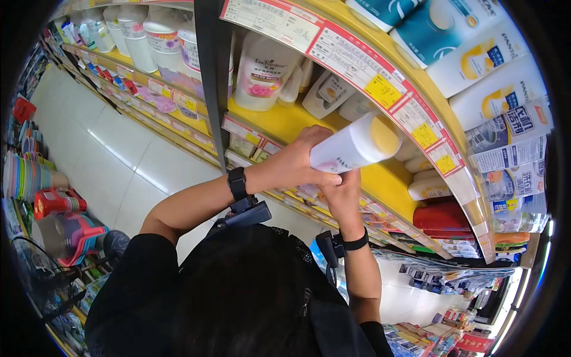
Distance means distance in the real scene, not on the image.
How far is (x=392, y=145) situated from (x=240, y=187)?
0.697ft

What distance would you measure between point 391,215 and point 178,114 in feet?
2.398

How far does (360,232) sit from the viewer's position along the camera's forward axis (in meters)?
0.289

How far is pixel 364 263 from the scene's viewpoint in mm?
293

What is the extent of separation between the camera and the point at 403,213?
0.434 m

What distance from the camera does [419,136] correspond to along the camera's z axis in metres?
0.143

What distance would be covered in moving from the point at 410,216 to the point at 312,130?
0.426m

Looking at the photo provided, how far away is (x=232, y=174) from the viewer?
272 mm

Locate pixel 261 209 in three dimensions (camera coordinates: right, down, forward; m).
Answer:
(-0.027, 0.051, 0.266)

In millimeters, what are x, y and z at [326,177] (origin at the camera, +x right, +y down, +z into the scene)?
(68, 3, 264)

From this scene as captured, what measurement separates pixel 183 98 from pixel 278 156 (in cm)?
25.1

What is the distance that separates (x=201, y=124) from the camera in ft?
1.778

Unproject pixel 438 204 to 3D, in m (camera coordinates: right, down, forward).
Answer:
(0.505, 0.092, 0.413)

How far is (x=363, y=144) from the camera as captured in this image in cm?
17.2

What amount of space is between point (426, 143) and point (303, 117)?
0.273 metres

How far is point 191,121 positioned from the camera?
1.770ft

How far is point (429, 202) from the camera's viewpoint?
1.472 feet
